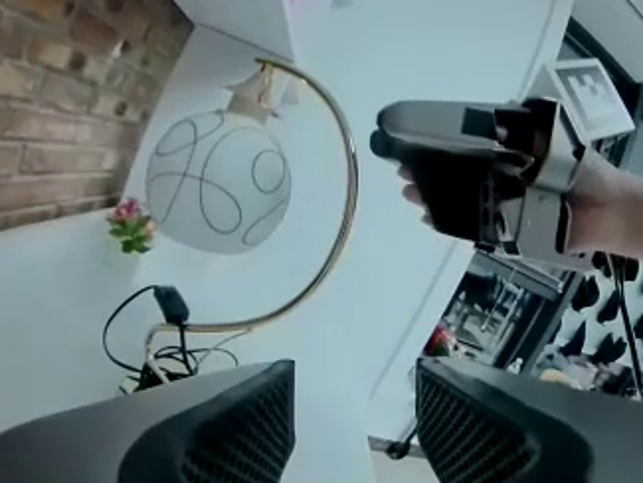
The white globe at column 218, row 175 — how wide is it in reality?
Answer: 4.5 in
